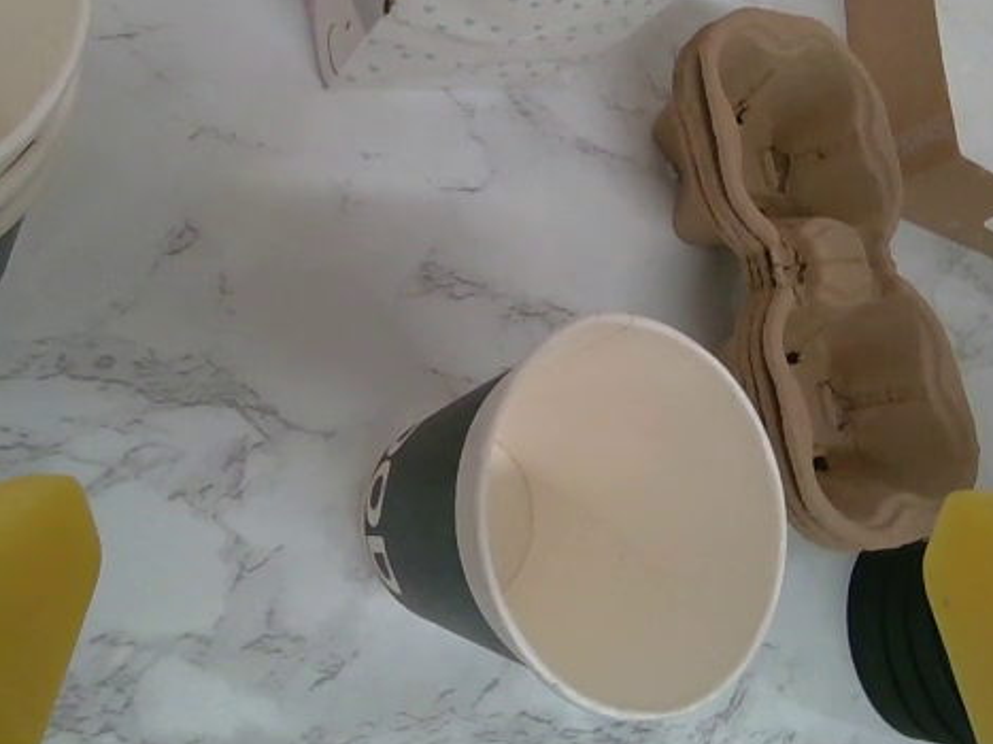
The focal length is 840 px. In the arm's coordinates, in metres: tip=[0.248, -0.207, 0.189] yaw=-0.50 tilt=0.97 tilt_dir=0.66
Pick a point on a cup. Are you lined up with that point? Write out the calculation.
Cup: pixel (577, 517)
Spot straight below the gripper: (204, 546)
Error right in the picture ≈ 0.106 m
Error up in the picture ≈ 0.011 m
Picture right, in the arm's axes = (cos(yaw), sin(yaw)) = (cos(-0.50), sin(-0.50)) = (0.878, -0.479)
Picture up, in the arm's axes = (-sin(yaw), cos(yaw)) = (0.479, 0.878)
Move = error right · picture right + error up · picture up = 0.106 · (0.878, -0.479) + 0.011 · (0.479, 0.878) = (0.098, -0.041) m
New position = tip + move = (0.248, -0.207) + (0.098, -0.041) = (0.346, -0.248) m
Length of the move = √(0.098² + (-0.041)²) = 0.106 m
Lined up (within 0.02 m)? 0.106 ≥ 0.02, so no
